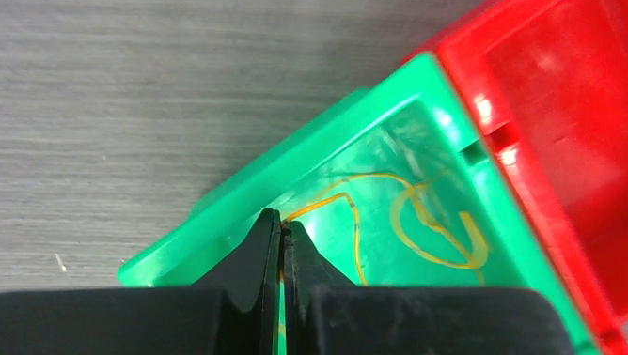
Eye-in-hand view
Q1. the depth at the green bin seen at [202, 236]? (Unit: mm) A rough figure will do. Leave out the unit.
A1. 127

Q2. The surface at [206, 3] closer than 100 millimetres to the lens?
A2. Nope.

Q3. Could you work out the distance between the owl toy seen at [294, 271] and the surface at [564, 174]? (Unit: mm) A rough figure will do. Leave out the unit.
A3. Not in the image.

